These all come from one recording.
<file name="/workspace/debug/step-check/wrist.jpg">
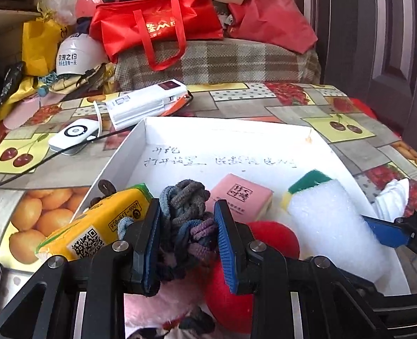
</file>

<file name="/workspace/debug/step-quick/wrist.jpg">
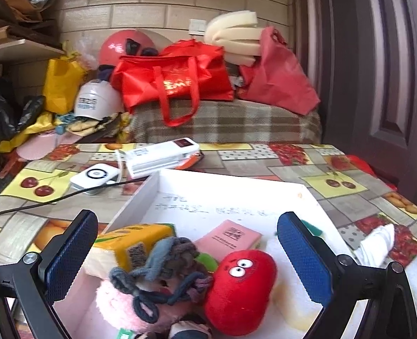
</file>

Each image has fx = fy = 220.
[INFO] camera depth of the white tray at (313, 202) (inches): 11.2
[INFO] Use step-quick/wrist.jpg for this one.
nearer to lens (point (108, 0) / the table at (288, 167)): table at (288, 167)
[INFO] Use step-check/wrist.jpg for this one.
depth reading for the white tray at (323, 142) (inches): 9.5
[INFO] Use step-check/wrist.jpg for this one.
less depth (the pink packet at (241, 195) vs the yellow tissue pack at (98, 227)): yellow tissue pack
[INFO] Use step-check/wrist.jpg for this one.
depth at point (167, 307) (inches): 4.1
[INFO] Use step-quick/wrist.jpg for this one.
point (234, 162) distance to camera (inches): 20.3
